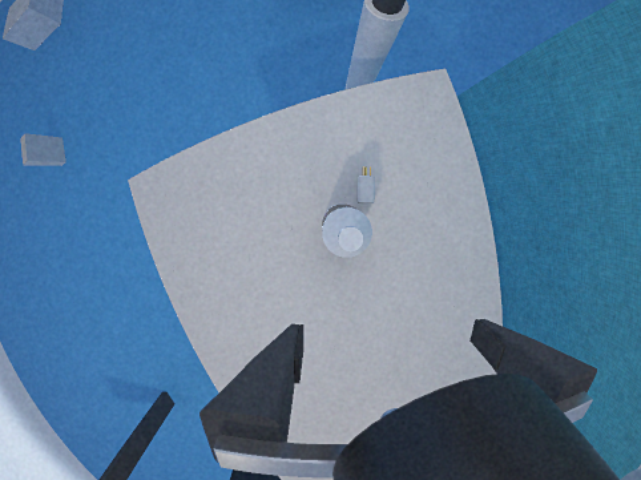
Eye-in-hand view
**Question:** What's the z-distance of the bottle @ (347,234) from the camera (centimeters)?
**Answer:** Maybe 33.5 centimeters.

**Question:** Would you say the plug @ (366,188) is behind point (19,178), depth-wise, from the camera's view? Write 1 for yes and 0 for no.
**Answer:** 0

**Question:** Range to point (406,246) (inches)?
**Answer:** Looks like 19.8 inches.

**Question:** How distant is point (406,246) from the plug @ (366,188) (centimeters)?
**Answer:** Looks like 13.6 centimeters.

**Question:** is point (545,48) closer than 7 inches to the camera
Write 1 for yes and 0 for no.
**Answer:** 0

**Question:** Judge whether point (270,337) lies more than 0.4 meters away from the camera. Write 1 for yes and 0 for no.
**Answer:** 1

